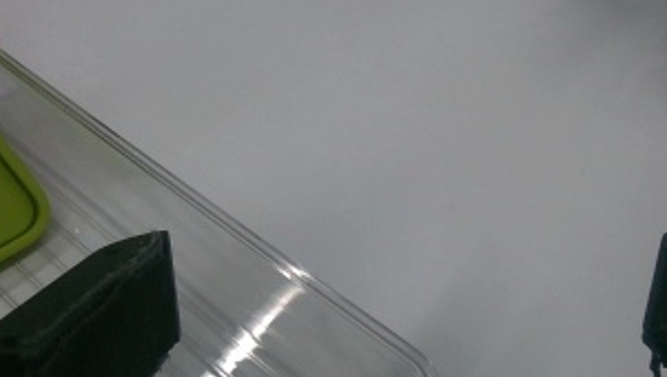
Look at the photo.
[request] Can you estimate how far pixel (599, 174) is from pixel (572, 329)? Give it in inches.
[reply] Close to 4 in.
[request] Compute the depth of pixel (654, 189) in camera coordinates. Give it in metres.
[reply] About 0.23 m.
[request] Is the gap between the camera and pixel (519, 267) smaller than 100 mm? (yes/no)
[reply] No.
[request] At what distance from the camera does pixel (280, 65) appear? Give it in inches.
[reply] The depth is 11 in.
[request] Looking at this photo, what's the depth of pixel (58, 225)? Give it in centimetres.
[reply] About 21 cm.
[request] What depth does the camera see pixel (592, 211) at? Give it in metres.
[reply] The camera is 0.22 m from pixel (592, 211).
